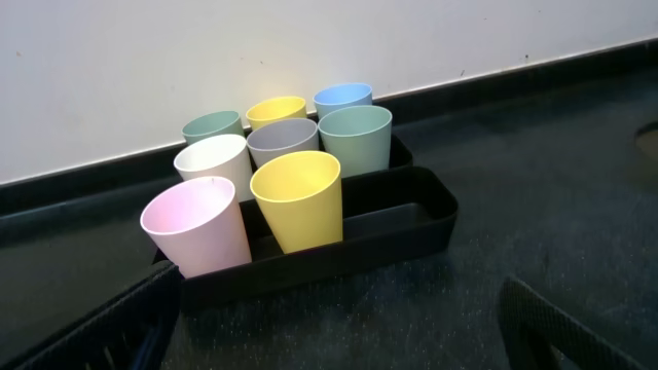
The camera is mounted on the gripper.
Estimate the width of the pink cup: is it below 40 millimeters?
No.
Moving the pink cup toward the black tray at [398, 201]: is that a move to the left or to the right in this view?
Right.
